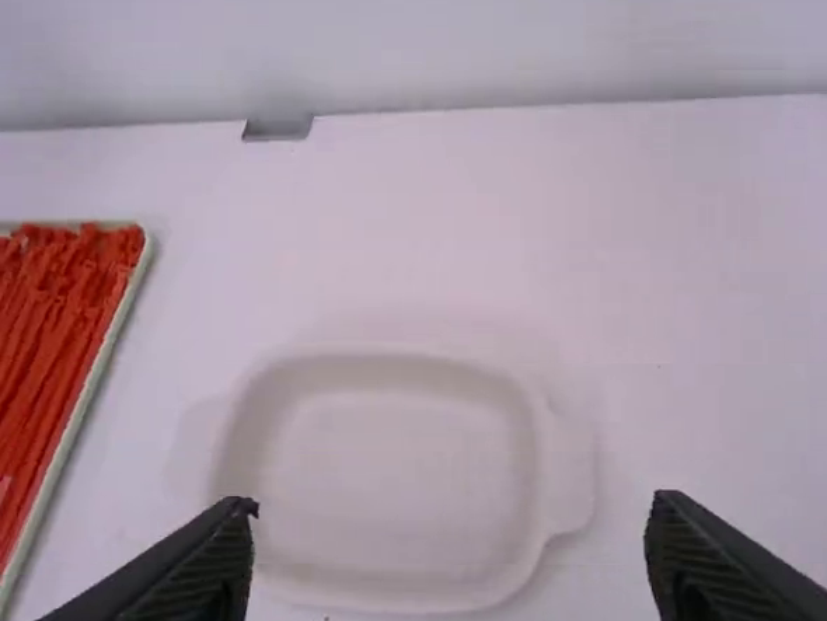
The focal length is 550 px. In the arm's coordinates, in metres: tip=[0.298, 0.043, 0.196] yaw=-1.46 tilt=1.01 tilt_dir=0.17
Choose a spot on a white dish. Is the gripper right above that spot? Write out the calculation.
White dish: pixel (400, 459)
Going straight down, the gripper lands at: (498, 614)
Offset right in the image ≈ -0.056 m
Offset up in the image ≈ 0.086 m
Image right, in the arm's axes = (cos(yaw), sin(yaw)) = (cos(-1.46), sin(-1.46)) = (0.111, -0.994)
Image up, in the arm's axes = (-sin(yaw), cos(yaw)) = (0.994, 0.111)
Move = offset right × image right + offset up × image up = -0.056 × (0.111, -0.994) + 0.086 × (0.994, 0.111) = (0.079, 0.065) m
Target = tip + move = (0.298, 0.043) + (0.079, 0.065) = (0.377, 0.108) m
Distance to move = √(0.079² + 0.065²) = 0.102 m
Lined up (within 0.02 m)? 0.102 ≥ 0.02, so no
